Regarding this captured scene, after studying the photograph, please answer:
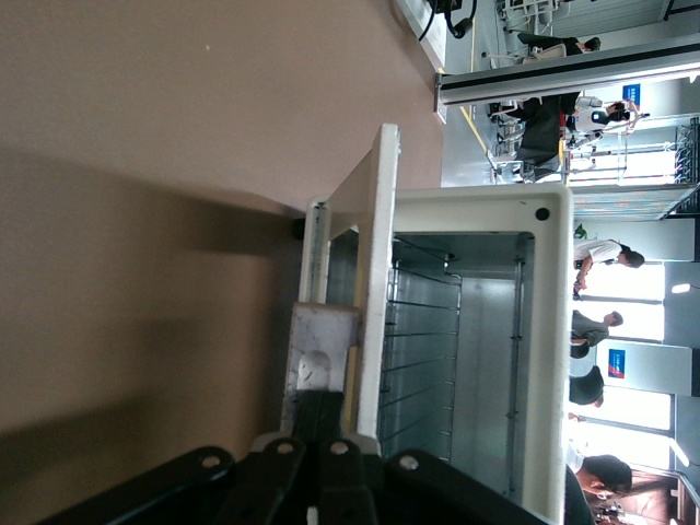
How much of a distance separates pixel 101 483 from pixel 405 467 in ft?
0.62

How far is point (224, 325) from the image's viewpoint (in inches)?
11.22

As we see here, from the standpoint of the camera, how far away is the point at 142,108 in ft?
0.74

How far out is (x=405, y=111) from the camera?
56.8cm

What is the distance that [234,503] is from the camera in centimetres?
7.9

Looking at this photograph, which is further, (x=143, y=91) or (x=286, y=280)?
(x=286, y=280)

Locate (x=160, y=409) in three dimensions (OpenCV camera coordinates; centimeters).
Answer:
(-11.2, 8.4, 24.0)

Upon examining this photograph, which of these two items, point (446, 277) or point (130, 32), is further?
point (446, 277)

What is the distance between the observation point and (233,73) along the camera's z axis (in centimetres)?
28.6

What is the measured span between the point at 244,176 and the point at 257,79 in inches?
2.94

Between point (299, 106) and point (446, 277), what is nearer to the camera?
point (299, 106)

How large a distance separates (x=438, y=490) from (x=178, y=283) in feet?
0.67

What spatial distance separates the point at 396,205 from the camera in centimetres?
28.7

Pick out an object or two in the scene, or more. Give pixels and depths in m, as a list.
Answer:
- silver bar handle [317,345]: 0.157 m

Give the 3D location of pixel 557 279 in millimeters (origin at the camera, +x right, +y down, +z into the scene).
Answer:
(112, 9, 232)

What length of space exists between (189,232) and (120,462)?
0.13 meters

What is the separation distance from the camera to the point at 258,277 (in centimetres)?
31.3

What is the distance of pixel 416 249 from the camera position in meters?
0.39
